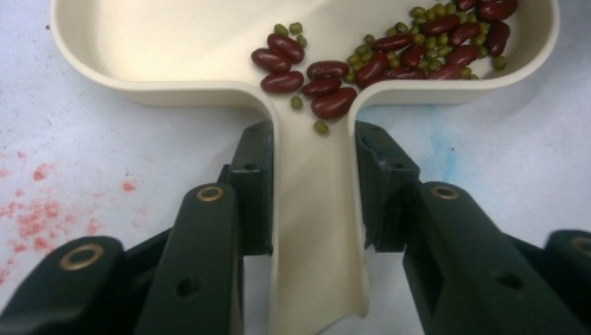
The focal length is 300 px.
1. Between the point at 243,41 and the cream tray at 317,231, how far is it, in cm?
approx. 8.1 cm
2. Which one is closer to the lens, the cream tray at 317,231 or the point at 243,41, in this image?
the cream tray at 317,231
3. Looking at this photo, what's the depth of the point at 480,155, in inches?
approx. 4.5 in
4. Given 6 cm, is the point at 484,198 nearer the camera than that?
no
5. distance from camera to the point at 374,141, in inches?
approx. 3.4 in
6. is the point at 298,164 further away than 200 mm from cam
no
